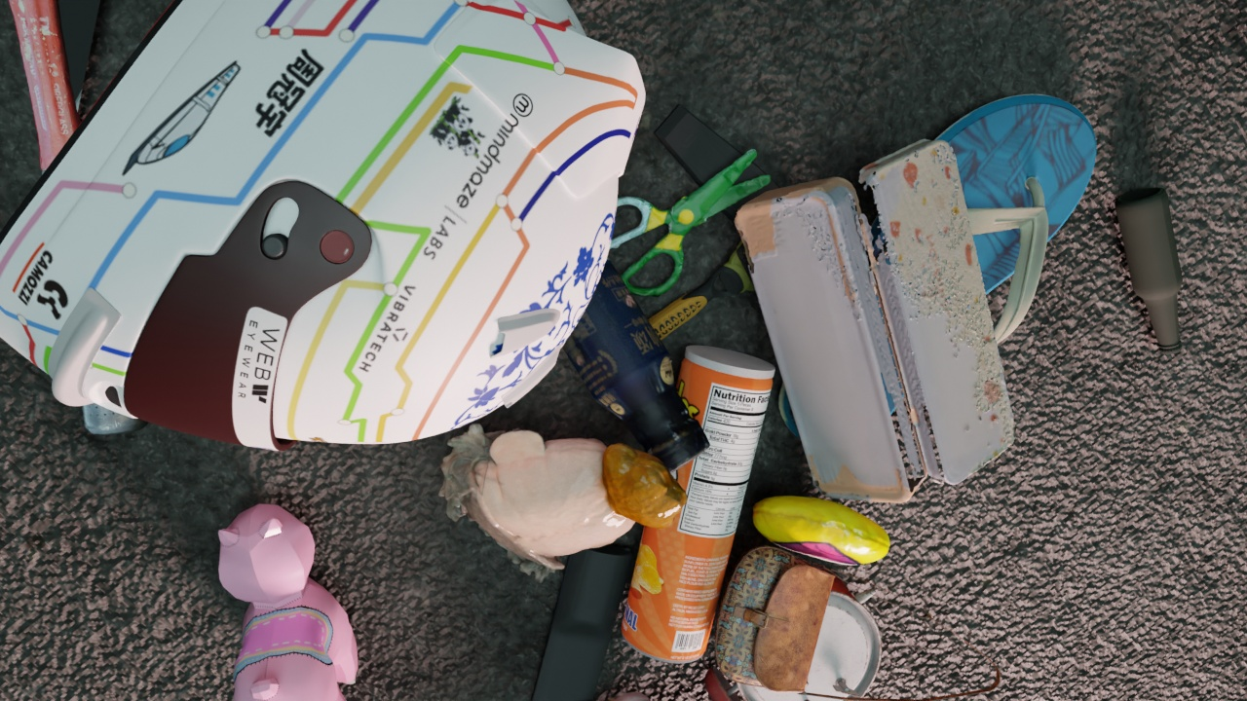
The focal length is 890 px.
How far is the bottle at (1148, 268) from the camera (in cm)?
64.7
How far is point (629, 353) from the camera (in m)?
0.540
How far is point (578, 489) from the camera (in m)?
0.534
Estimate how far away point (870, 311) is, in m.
0.533
